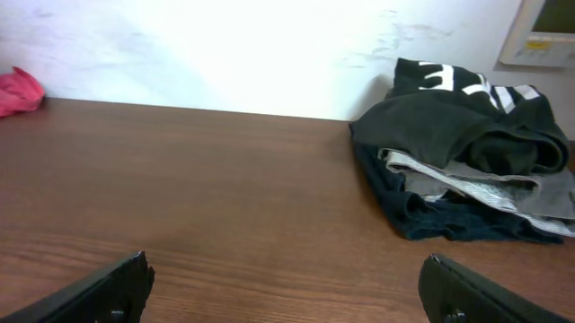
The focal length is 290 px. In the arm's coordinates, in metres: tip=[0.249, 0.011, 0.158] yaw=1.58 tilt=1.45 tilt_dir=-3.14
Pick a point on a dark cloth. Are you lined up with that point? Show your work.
Dark cloth: pixel (458, 219)
Spot straight below the gripper: below the picture
Offset right in the picture ≈ 0.208 m
Offset up in the picture ≈ 0.191 m
Picture right, in the arm's axes = (cos(yaw), sin(yaw)) = (cos(1.58), sin(1.58)) = (-0.009, 1.000)
Picture up, in the arm's axes = (-sin(yaw), cos(yaw)) = (-1.000, -0.009)
Move = offset right · picture right + offset up · picture up = 0.208 · (-0.009, 1.000) + 0.191 · (-1.000, -0.009) = (-0.193, 0.206) m
Target = tip + move = (0.249, 0.011) + (-0.193, 0.206) = (0.056, 0.217) m
Length of the move = √((-0.193)² + 0.206²) = 0.282 m
Lined up (within 0.02 m)? 0.282 ≥ 0.02, so no
